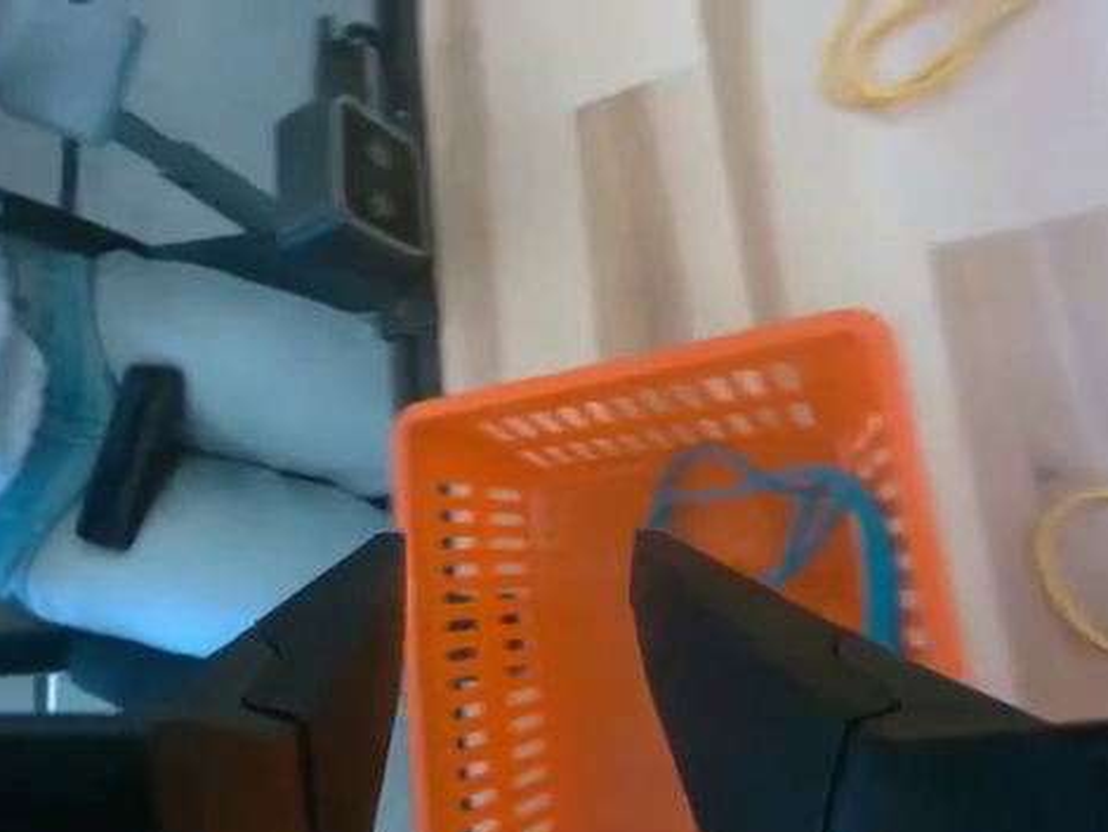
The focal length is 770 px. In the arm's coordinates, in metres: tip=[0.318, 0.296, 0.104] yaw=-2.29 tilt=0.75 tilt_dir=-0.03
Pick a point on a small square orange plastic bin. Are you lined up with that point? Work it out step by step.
Small square orange plastic bin: at (682, 472)
Where the gripper would land if lowered vertically: (706, 570)
Error right in the image ≈ -0.004 m
Error up in the image ≈ 0.026 m
Image right, in the arm's axes = (cos(yaw), sin(yaw)) = (cos(-2.29), sin(-2.29)) = (-0.659, -0.752)
Image up, in the arm's axes = (-sin(yaw), cos(yaw)) = (0.752, -0.659)
Move = error right × image right + error up × image up = -0.004 × (-0.659, -0.752) + 0.026 × (0.752, -0.659) = (0.022, -0.014) m
Goal = tip + move = (0.318, 0.296) + (0.022, -0.014) = (0.340, 0.282) m
Length of the move = √(0.022² + (-0.014)²) = 0.026 m
Lined up (within 0.02 m)? 0.026 ≥ 0.02, so no
